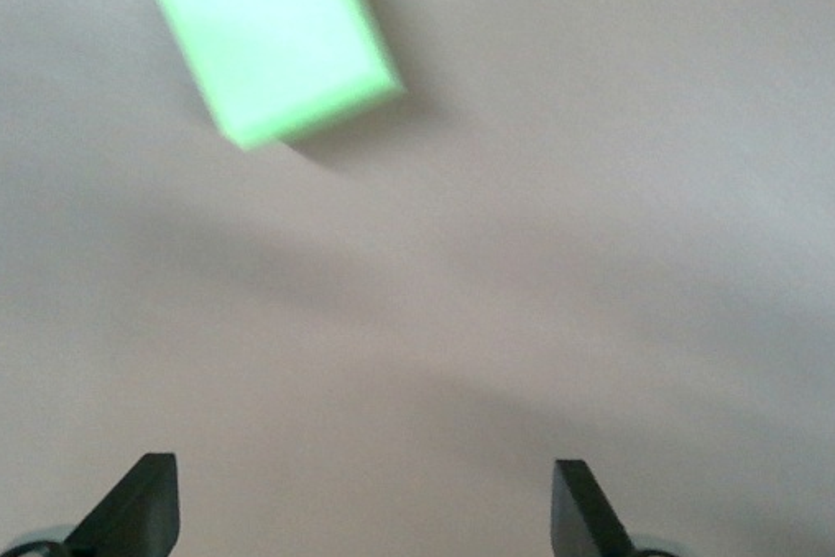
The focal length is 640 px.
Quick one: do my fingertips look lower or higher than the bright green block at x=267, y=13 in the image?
In the image, the fingertips appear lower than the bright green block at x=267, y=13.
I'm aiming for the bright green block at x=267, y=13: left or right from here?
Left, I think.
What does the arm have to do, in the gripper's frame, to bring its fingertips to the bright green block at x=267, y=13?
The gripper should go 3.8 centimetres to the left, 13.8 centimetres up and 6.7 centimetres forward.
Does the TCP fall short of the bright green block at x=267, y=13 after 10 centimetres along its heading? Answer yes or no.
No.
